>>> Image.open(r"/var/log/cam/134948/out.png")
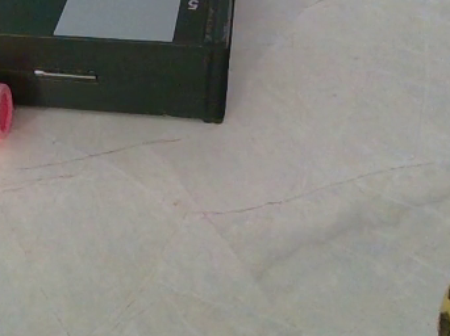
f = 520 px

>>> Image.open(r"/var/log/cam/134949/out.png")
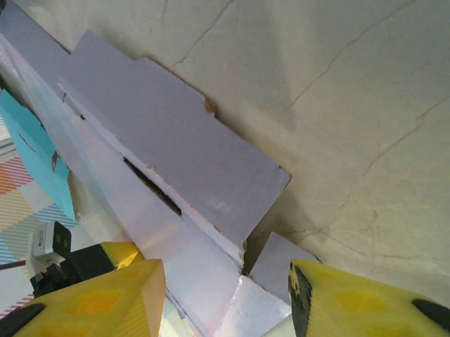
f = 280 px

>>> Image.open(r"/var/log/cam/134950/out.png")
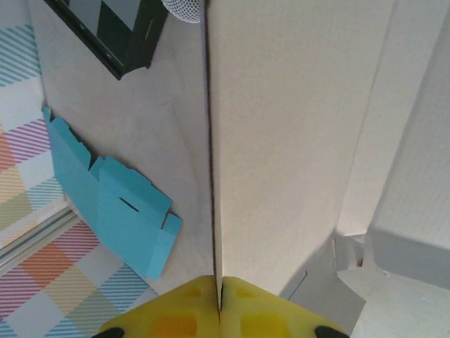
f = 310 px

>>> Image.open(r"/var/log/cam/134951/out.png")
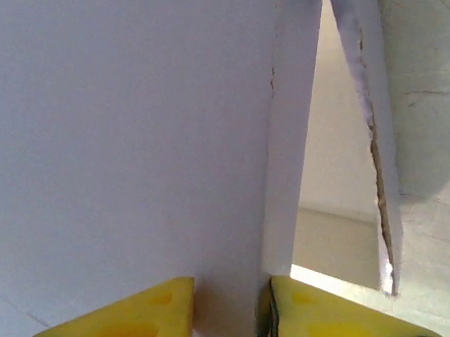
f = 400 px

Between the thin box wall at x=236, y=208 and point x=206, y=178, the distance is 1.0 cm.
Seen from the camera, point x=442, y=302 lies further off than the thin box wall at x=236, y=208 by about 11.7 cm.
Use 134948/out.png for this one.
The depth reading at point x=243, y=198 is 18.2 cm.
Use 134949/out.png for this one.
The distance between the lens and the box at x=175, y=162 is 11.3 cm.
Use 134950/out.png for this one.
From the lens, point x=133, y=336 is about 5.9 cm away.
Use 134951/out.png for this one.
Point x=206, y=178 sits 8.7 cm from the camera.
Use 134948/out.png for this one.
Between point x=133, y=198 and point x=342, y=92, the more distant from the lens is point x=342, y=92.
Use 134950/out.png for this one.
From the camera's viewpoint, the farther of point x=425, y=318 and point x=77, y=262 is point x=77, y=262.
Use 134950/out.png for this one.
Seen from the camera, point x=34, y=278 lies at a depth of 70.2 cm.
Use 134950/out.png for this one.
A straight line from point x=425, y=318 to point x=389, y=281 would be 4.6 cm long.
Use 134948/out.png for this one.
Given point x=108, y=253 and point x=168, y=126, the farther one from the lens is point x=168, y=126.
